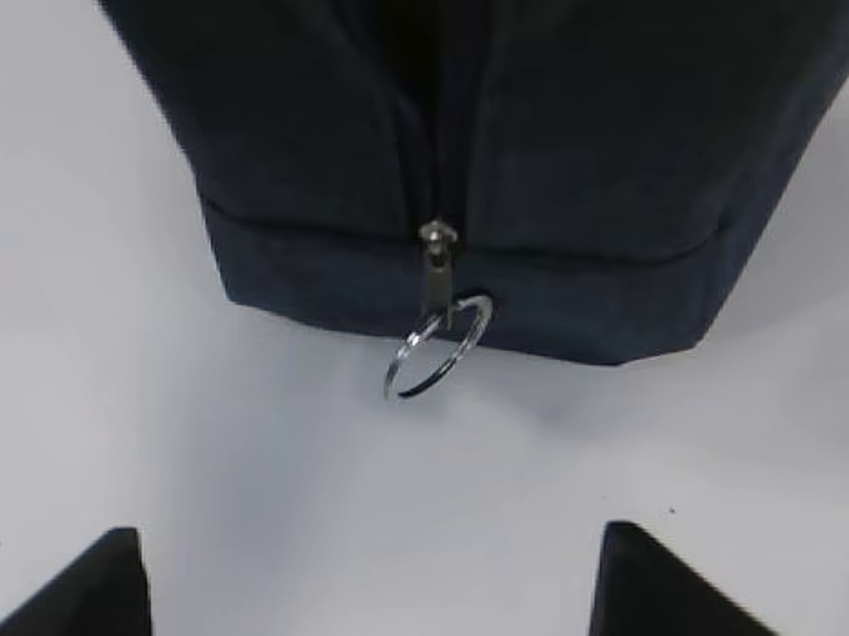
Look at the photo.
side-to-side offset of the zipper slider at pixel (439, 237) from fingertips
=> Right by 15 mm.
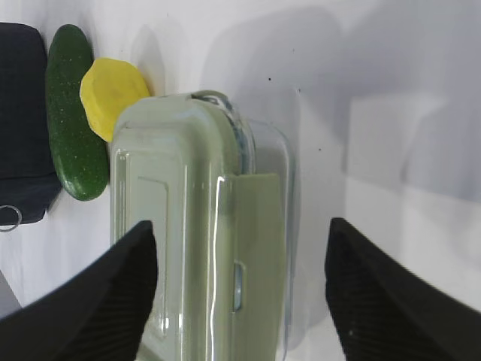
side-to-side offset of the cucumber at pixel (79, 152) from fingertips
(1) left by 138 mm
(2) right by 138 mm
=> 1
